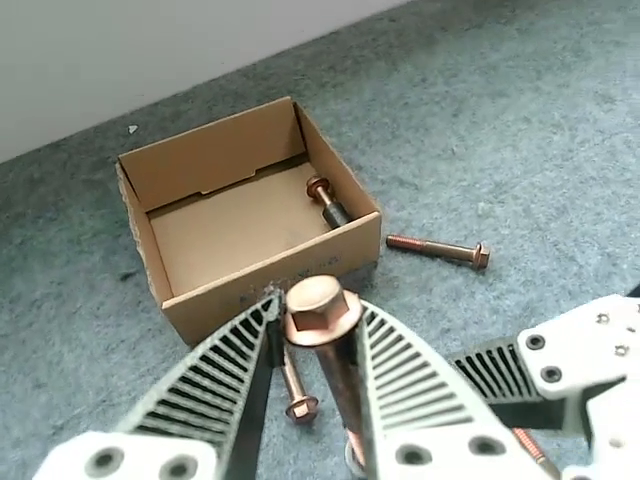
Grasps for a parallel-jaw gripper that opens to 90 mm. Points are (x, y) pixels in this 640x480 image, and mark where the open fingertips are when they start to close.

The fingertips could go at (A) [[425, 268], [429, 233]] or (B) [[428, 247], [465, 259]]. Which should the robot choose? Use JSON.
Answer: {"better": "A", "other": "too_narrow"}

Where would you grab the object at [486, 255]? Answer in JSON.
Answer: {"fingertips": [[431, 268], [438, 235]]}

